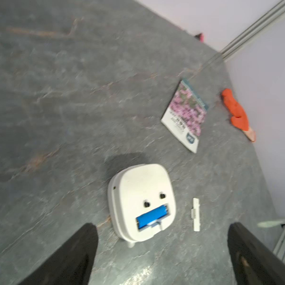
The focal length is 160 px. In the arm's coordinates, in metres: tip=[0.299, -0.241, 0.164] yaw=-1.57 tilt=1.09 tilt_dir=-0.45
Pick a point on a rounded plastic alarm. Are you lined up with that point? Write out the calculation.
Rounded plastic alarm: pixel (142, 182)
Where the gripper would land if lowered straight down: (84, 227)
Gap right in the image ≈ 0.054 m
Gap up in the image ≈ 0.051 m
Image right, in the arm's axes = (cos(yaw), sin(yaw)) = (cos(-1.57), sin(-1.57)) = (0.001, -1.000)
Image up, in the arm's axes = (-sin(yaw), cos(yaw)) = (1.000, 0.001)
Move = gap right × image right + gap up × image up = 0.054 × (0.001, -1.000) + 0.051 × (1.000, 0.001) = (0.051, -0.054) m
Target = tip + move = (0.299, -0.241) + (0.051, -0.054) = (0.350, -0.295) m
Distance to move = √(0.051² + (-0.054)²) = 0.074 m
Lined up (within 0.02 m)? 0.074 ≥ 0.02, so no
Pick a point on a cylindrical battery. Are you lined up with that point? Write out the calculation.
Cylindrical battery: pixel (152, 216)
Where the gripper would land if lowered straight down: (84, 227)
Gap right in the image ≈ 0.077 m
Gap up in the image ≈ 0.011 m
Image right, in the arm's axes = (cos(yaw), sin(yaw)) = (cos(-1.57), sin(-1.57)) = (0.001, -1.000)
Image up, in the arm's axes = (-sin(yaw), cos(yaw)) = (1.000, 0.001)
Move = gap right × image right + gap up × image up = 0.077 × (0.001, -1.000) + 0.011 × (1.000, 0.001) = (0.011, -0.077) m
Target = tip + move = (0.299, -0.241) + (0.011, -0.077) = (0.310, -0.318) m
Distance to move = √(0.011² + (-0.077)²) = 0.078 m
Lined up (within 0.02 m)? 0.078 ≥ 0.02, so no
